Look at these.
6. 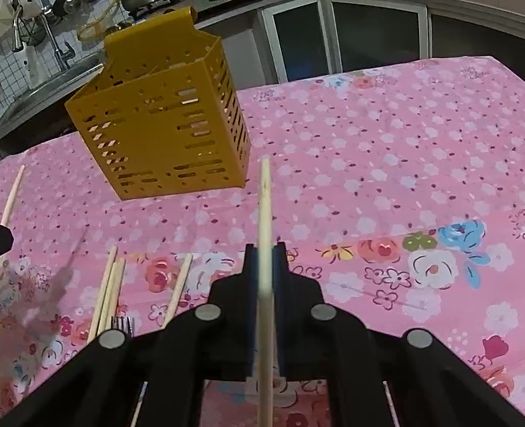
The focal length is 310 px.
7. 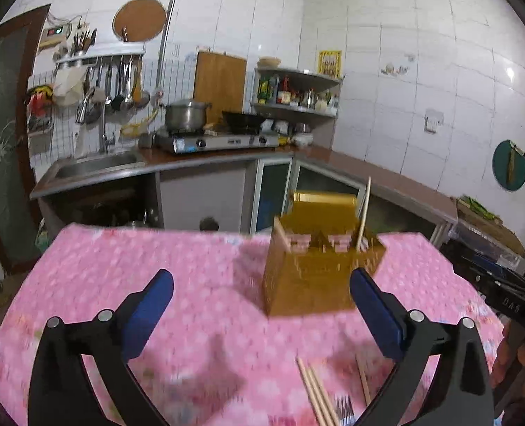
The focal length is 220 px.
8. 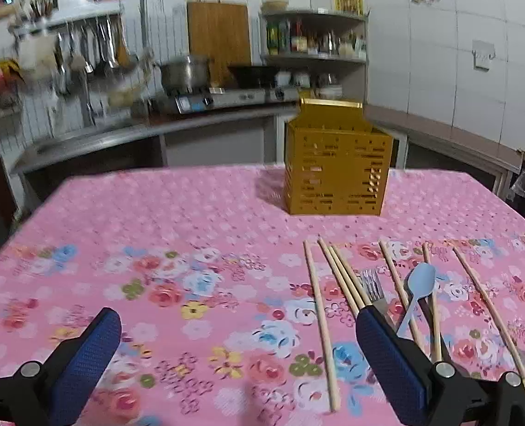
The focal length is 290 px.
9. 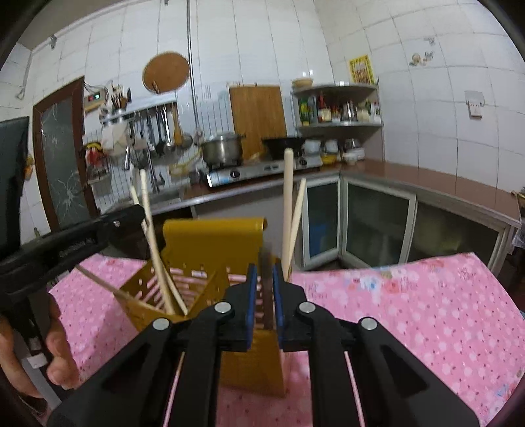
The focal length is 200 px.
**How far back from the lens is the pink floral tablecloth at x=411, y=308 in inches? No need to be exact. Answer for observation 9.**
8 in

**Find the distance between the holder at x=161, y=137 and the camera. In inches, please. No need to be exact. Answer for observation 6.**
11 in

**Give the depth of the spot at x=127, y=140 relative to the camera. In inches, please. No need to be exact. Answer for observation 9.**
43 in

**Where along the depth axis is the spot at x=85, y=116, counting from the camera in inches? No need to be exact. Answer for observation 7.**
34 in

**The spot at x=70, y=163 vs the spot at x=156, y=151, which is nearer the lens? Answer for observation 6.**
the spot at x=156, y=151

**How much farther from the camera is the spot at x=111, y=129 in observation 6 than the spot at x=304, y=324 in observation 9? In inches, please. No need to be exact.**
8 in

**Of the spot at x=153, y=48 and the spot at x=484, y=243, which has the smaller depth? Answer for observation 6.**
the spot at x=484, y=243

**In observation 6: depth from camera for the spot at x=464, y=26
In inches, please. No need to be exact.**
27 in

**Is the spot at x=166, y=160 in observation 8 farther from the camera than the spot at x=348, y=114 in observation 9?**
no

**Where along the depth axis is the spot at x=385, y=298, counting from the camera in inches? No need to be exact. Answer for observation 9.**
10 in

